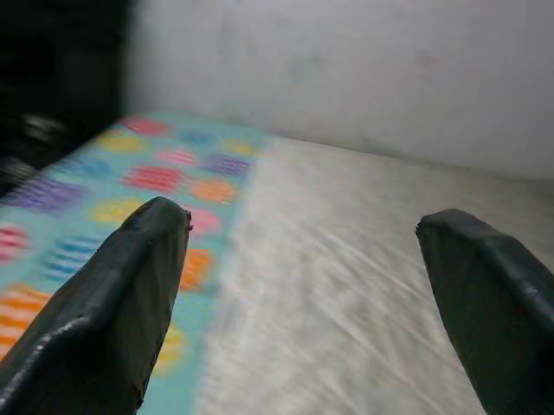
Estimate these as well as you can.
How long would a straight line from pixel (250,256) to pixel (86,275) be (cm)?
63.4 cm
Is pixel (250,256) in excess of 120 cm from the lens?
Nope
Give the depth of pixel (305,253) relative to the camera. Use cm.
72.6 cm
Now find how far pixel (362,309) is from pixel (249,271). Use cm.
21.0 cm
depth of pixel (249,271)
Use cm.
65.2 cm
